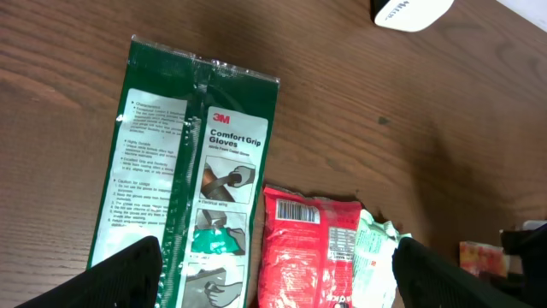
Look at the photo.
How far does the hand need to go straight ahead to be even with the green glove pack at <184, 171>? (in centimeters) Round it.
14 cm
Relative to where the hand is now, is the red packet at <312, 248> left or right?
right
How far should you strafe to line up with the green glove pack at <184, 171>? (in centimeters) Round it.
8 cm left
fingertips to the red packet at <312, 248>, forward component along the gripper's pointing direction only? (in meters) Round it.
0.12 m
